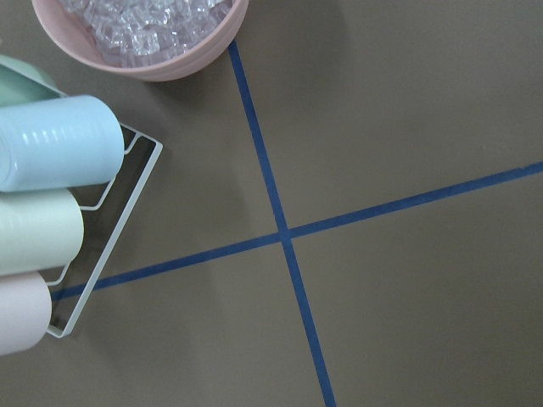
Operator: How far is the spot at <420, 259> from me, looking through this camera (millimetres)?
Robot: 371 mm
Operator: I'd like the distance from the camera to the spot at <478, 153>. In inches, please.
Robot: 14.6 in
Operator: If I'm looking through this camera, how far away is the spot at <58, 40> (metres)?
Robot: 0.331 m
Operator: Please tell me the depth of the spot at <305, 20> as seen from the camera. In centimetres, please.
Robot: 39.2 cm
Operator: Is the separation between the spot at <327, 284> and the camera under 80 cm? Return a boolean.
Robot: True
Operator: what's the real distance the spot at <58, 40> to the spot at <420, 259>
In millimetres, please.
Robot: 373 mm
